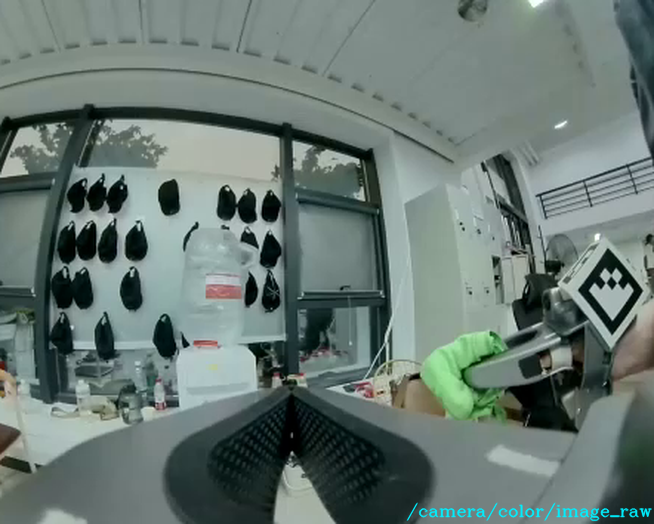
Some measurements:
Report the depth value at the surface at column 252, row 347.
1.46 meters.

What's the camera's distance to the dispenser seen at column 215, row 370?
0.68 meters.

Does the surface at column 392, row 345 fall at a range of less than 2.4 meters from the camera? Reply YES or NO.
YES.

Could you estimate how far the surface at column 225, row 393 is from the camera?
0.69 meters.

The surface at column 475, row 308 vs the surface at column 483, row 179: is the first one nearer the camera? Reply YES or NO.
YES.

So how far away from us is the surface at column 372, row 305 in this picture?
1.92 meters.

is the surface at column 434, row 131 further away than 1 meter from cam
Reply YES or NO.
YES.

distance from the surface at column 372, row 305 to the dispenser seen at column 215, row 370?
1.46 meters.

